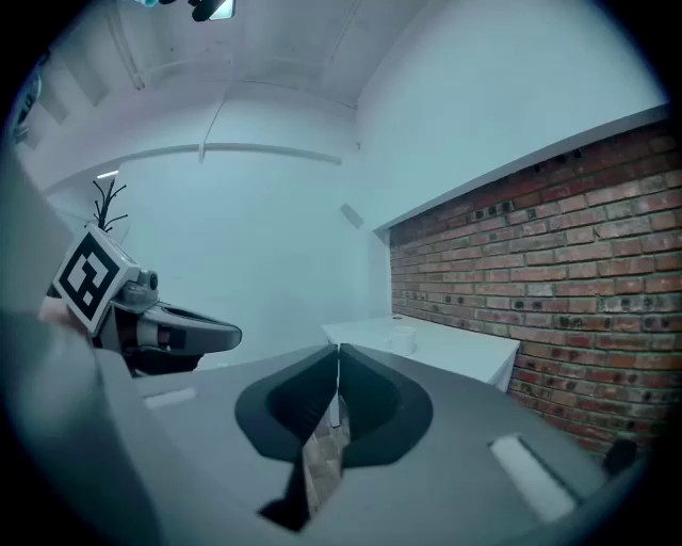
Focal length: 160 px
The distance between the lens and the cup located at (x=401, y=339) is 51 cm.
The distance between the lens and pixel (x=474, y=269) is 63 cm.
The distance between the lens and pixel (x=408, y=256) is 105 cm.
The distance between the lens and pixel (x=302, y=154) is 119 cm.
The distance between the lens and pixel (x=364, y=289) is 120 cm.
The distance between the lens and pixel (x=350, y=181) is 127 cm.
